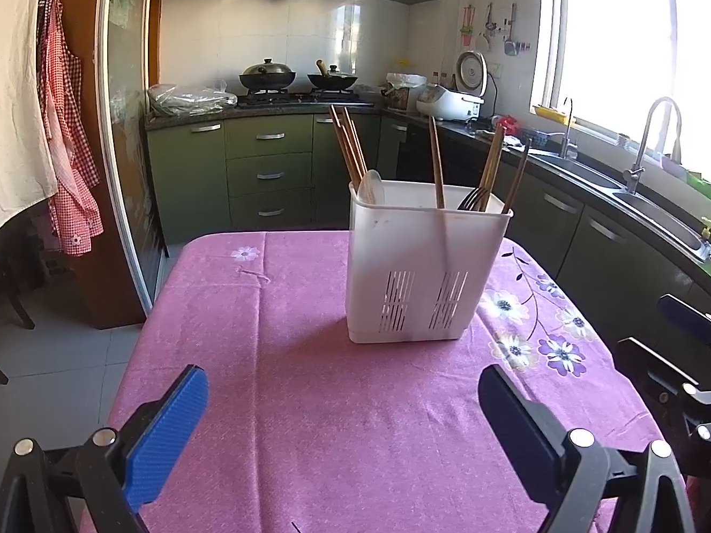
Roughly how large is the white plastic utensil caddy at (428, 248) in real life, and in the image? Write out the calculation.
True span ~ 16.3 cm
Endpoints: (425, 340), (431, 183)
Span in pixels = sqrt((431 - 425)**2 + (340 - 183)**2) = 157 px
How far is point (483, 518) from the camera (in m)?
0.188
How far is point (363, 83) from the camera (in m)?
2.068
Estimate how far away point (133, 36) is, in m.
0.975
